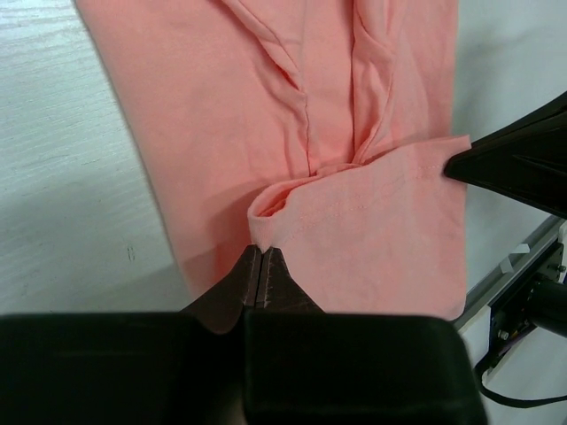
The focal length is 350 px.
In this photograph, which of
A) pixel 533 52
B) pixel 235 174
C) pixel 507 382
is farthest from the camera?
pixel 507 382

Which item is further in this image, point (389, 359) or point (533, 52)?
point (533, 52)

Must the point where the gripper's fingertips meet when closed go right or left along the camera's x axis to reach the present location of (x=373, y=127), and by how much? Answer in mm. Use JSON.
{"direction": "right", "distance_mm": 62}

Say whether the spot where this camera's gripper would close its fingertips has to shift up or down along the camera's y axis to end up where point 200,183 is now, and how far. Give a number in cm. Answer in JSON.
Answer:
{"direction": "up", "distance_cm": 3.2}

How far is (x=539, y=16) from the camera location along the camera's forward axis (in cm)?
31.3

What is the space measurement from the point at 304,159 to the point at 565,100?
0.16 meters

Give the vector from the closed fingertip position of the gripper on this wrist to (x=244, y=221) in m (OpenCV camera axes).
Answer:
(-0.012, -0.014, 0.031)

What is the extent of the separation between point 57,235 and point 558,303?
0.51 metres

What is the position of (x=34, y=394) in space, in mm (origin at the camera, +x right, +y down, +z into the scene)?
(-21, 15, 30)

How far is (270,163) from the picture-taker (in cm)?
18.2

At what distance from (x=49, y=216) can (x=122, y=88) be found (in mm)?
57

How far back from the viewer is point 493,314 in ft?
1.28

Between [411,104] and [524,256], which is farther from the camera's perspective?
[524,256]

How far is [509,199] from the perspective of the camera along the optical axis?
1.204ft

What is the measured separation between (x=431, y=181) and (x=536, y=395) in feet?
2.02

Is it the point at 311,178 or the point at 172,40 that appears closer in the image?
the point at 172,40

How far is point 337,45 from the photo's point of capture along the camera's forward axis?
0.19 metres

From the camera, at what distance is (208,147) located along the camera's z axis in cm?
16.1

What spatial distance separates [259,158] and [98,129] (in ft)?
0.24

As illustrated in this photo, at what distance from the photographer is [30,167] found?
0.414 ft

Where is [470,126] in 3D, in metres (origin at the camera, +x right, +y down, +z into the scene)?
(0.164, -0.076, 0.291)

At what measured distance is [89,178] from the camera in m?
0.14

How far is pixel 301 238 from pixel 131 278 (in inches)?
3.44

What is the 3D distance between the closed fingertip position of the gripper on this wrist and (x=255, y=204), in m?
0.03

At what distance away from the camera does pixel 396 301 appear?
0.827ft

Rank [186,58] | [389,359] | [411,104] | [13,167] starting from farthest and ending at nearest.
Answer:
[411,104] → [186,58] → [13,167] → [389,359]

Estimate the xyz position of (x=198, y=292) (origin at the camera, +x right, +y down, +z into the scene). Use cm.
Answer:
(-4.0, 3.9, 17.7)
